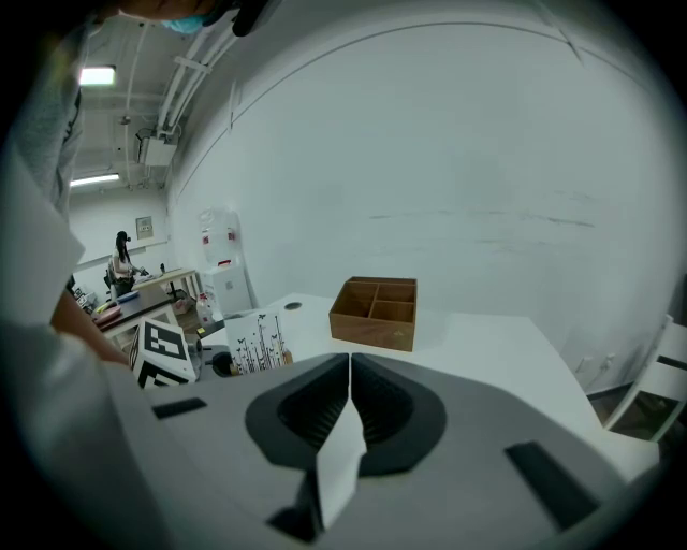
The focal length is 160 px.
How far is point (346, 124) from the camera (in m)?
0.585
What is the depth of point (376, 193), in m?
0.625
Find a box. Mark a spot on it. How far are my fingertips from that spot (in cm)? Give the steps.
Where the fingertips would meet: pixel (336, 349), depth ~ 10.7 cm
Box: pixel (373, 309), depth ~ 35.6 cm
Ahead = object depth - fingertip depth = 35.6 - 10.7 = 24.9 cm
Right of the fingertips ~ 6.6 cm
Down from the fingertips ~ 3.0 cm
Straight-line distance = sqrt(ahead**2 + right**2 + down**2) = sqrt(24.9**2 + 6.6**2 + 3.0**2) = 25.9 cm
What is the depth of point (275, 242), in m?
0.965
